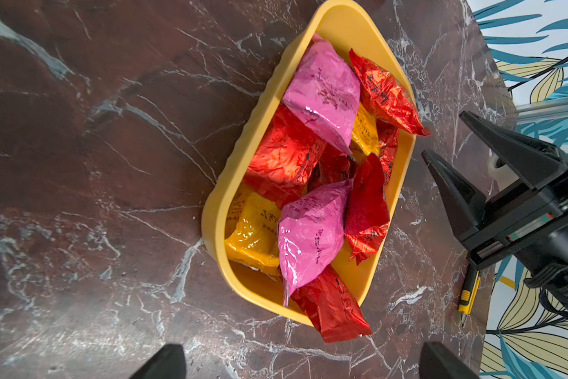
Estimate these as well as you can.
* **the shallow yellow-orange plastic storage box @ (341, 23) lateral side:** Right
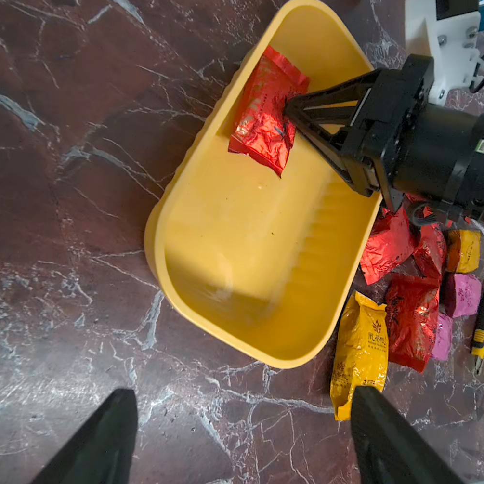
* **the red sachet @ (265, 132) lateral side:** Right
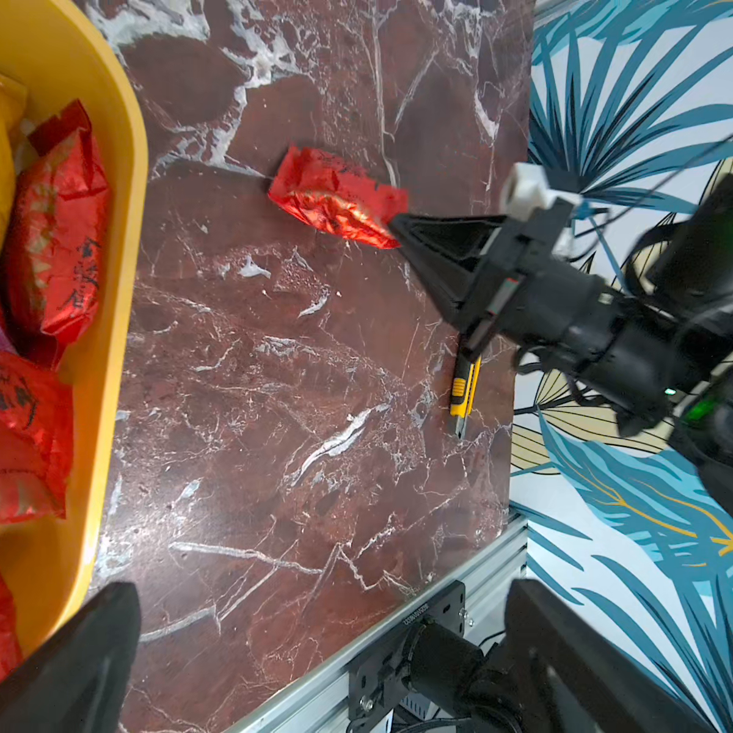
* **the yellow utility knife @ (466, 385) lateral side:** Right
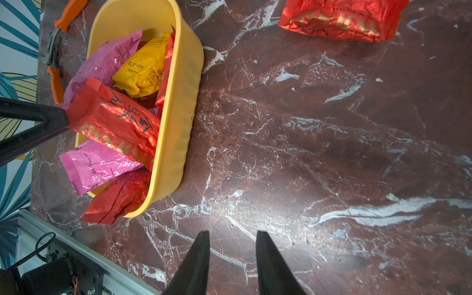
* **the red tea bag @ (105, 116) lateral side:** Left
